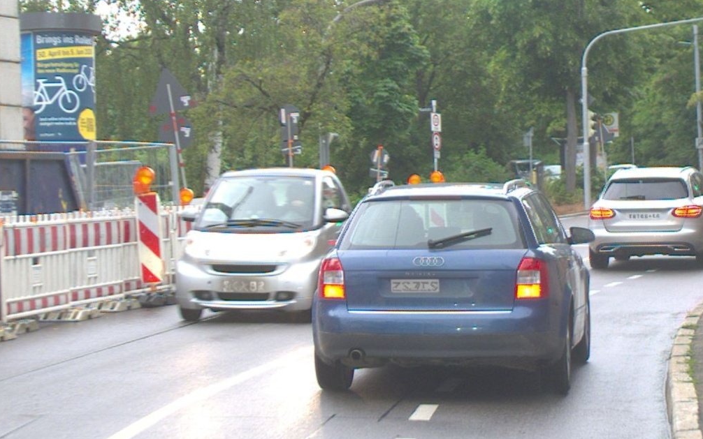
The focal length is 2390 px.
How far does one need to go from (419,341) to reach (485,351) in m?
0.42

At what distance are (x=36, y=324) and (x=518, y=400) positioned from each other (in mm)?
8088

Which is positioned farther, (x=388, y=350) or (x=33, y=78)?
(x=33, y=78)

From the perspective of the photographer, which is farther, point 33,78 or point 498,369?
point 33,78

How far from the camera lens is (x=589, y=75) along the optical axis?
259 ft

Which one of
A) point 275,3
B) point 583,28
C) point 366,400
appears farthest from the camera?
point 583,28

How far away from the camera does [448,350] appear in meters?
15.0

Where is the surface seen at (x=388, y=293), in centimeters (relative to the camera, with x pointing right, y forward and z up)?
(24, 1513, -47)

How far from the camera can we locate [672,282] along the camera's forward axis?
30602 mm

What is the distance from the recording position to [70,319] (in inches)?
964

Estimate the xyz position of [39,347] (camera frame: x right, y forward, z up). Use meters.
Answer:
(-2.67, 20.45, -1.09)

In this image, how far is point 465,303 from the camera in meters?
15.0

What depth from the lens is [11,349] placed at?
2077 centimetres

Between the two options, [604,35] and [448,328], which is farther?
[604,35]

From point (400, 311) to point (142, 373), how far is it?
3719mm

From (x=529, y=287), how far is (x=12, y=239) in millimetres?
7662

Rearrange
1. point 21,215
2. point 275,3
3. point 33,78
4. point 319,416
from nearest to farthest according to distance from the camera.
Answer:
point 319,416 < point 21,215 < point 33,78 < point 275,3

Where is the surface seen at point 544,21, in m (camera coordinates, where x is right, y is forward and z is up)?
(6.27, 78.04, 6.38)

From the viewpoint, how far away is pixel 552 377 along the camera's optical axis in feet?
51.7

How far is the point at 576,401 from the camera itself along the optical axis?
1571 centimetres

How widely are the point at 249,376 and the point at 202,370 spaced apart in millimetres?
799

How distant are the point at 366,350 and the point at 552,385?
1345 millimetres

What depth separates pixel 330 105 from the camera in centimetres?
4718
